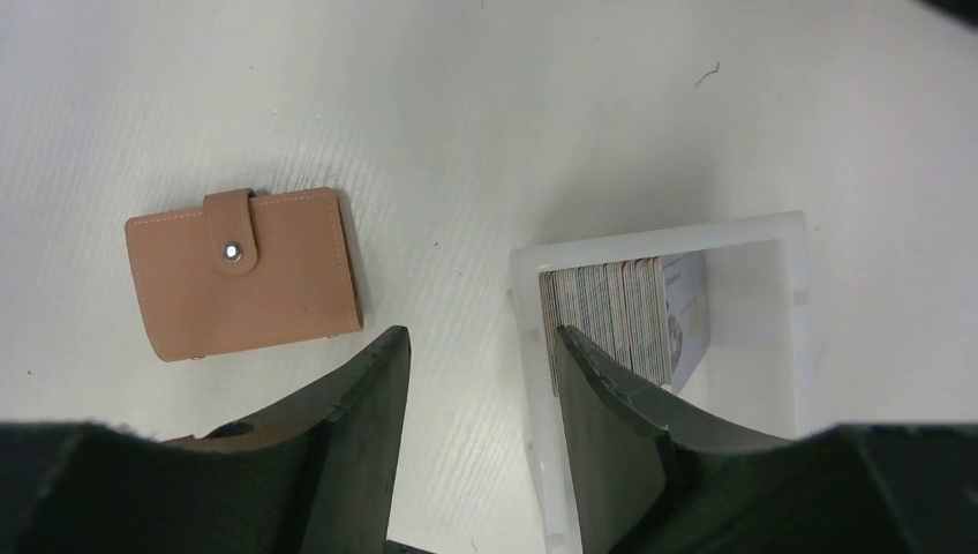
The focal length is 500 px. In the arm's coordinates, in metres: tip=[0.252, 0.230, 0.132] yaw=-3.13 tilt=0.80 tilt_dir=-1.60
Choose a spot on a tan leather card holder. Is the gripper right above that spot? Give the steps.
Tan leather card holder: pixel (239, 262)
Spot straight below the gripper: (474, 290)
Gap right in the picture ≈ -0.116 m
Gap up in the picture ≈ 0.016 m
Picture right, in the arm's axes = (cos(yaw), sin(yaw)) = (cos(-3.13), sin(-3.13)) = (-1.000, -0.012)
Picture up, in the arm's axes = (-sin(yaw), cos(yaw)) = (0.012, -1.000)
Move = gap right × picture right + gap up × picture up = -0.116 × (-1.000, -0.012) + 0.016 × (0.012, -1.000) = (0.116, -0.015) m
Goal = tip + move = (0.252, 0.230) + (0.116, -0.015) = (0.368, 0.215) m
Distance to move = √(0.116² + (-0.015)²) = 0.117 m
Lined up (within 0.02 m)? 0.117 ≥ 0.02, so no
